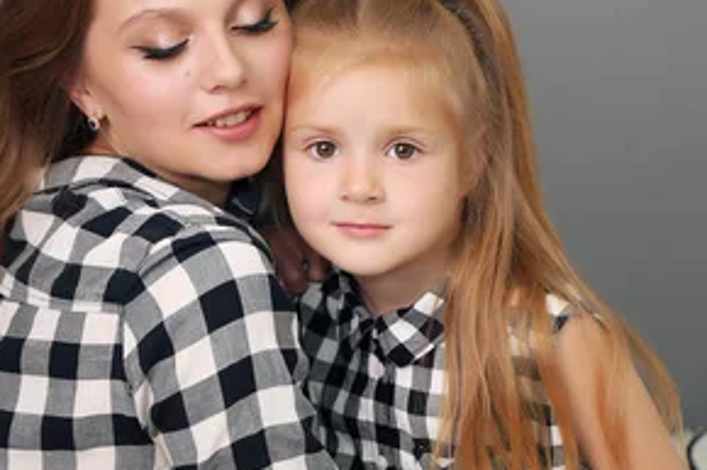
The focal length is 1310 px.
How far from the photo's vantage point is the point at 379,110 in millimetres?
1229

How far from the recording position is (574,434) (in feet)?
4.12

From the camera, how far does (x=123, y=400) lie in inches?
46.2

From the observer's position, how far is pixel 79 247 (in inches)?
47.5

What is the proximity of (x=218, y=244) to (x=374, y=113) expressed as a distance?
20cm

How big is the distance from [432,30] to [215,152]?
0.24 m

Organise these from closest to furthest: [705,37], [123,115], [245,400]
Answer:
[245,400] → [123,115] → [705,37]

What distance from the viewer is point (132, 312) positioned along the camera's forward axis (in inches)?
45.1

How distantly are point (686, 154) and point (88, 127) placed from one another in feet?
2.85

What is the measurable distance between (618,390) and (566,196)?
0.67 m

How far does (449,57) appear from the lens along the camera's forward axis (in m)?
1.26

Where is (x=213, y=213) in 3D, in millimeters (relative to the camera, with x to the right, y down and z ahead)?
(-132, -20, 1238)

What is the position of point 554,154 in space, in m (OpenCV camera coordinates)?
(0.28, -0.11, 1.85)

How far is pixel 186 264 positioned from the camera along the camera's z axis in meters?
1.14

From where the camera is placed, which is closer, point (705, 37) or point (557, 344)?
point (557, 344)

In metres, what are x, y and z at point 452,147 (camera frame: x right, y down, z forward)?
(0.09, -0.08, 1.25)

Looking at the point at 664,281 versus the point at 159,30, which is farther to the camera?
the point at 664,281

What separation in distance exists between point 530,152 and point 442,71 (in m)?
0.13

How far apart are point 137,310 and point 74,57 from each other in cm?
32

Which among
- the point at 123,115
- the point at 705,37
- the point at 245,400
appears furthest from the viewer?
the point at 705,37

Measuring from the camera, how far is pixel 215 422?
1115 millimetres

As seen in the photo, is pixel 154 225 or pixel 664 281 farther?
pixel 664 281

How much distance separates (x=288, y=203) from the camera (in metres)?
1.35
